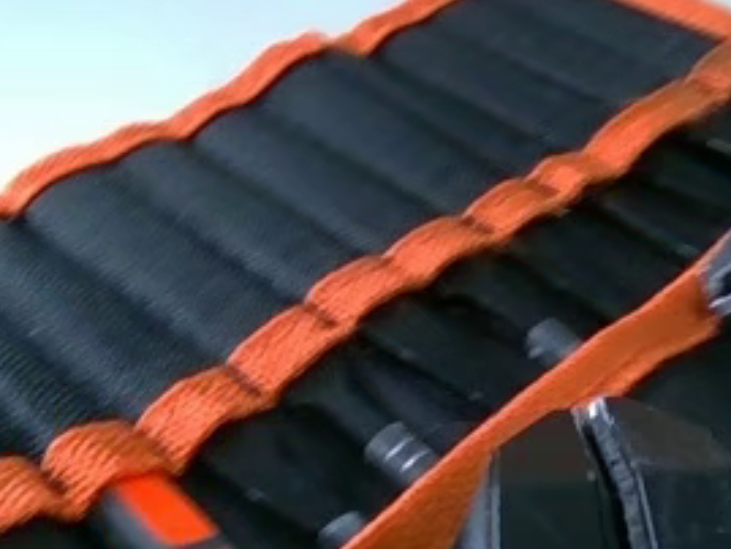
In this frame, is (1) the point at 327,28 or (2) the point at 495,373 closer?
(2) the point at 495,373

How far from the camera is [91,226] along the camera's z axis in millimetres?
170

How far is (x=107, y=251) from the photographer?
16.6cm

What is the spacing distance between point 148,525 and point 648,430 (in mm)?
64

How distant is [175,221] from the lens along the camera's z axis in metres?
0.171

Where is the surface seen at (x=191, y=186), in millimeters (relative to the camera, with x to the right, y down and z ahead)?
(-27, -14, 177)

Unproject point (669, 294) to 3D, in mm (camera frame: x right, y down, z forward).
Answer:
(43, 3, 149)

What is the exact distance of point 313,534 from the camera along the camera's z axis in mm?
125

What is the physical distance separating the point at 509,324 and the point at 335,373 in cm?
2.5

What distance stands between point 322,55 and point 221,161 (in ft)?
0.118

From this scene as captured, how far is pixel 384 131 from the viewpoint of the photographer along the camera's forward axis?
7.38 inches

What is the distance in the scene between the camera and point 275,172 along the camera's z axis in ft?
0.590

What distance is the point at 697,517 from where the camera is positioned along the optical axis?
69 mm

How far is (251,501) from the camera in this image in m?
0.130

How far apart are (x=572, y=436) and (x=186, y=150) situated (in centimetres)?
11.6

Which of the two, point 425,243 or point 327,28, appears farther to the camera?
point 327,28

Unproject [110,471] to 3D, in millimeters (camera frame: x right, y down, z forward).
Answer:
(-30, 23, 129)

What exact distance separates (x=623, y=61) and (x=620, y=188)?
0.036 m

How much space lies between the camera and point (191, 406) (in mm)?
140

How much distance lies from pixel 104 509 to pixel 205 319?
36mm
